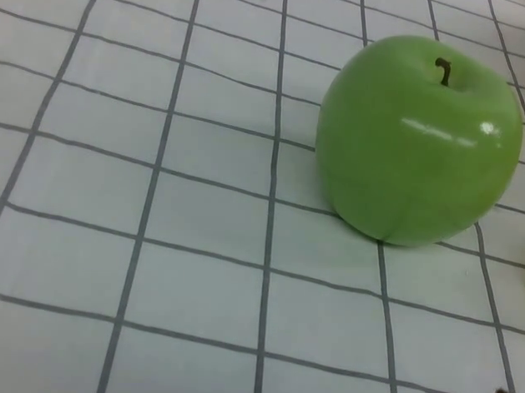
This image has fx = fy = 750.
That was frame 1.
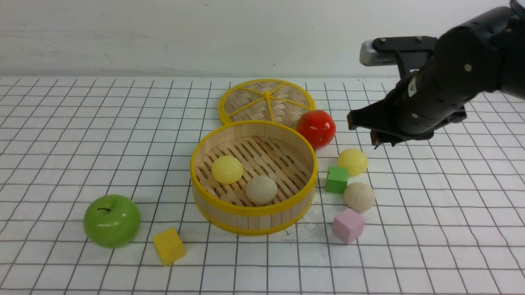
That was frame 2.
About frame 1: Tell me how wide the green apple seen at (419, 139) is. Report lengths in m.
Around 0.077 meters.
